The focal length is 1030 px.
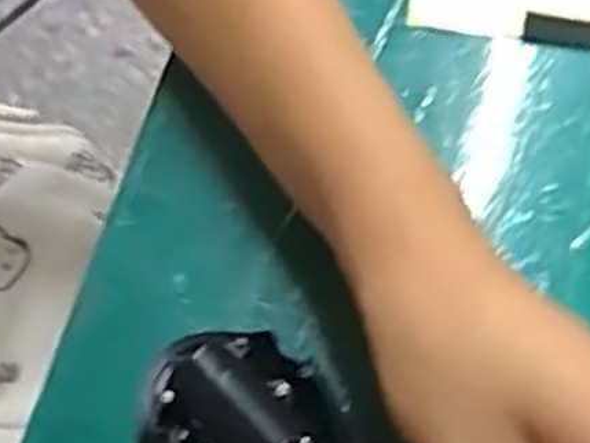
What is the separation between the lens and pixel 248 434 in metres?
0.29

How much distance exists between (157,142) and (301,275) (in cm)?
6.9

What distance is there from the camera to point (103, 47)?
1.21 metres

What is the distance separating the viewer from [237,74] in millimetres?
312

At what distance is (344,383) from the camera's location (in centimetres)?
31.1

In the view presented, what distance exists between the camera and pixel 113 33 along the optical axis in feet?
3.96

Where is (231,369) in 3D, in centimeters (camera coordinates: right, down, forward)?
(-1.8, 4.3, 29.5)

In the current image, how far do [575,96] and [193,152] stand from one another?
13.0 centimetres

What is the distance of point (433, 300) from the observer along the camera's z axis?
0.786ft

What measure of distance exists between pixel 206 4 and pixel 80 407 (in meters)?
0.13

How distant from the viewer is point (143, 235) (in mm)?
336

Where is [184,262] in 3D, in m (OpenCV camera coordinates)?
(-0.035, 0.013, 0.331)

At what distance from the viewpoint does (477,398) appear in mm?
225

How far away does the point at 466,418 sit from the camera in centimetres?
22.5

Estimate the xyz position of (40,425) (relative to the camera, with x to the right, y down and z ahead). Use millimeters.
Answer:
(-76, 62, 311)

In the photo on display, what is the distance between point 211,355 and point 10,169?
0.25 m

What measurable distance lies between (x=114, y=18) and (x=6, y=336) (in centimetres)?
79.4
